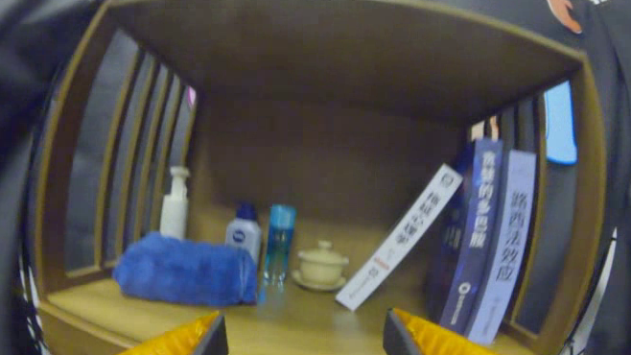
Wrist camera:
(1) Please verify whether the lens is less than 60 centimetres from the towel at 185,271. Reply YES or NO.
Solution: YES
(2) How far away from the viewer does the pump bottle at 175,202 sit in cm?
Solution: 47.4 centimetres
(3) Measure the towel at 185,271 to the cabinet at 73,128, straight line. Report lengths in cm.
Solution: 21.9 centimetres
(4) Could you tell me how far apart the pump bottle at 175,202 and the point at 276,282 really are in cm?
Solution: 22.0 centimetres
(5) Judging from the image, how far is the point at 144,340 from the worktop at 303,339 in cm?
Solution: 16.1 centimetres
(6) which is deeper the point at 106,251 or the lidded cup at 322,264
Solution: the lidded cup at 322,264
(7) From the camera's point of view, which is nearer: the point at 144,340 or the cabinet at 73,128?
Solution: the point at 144,340
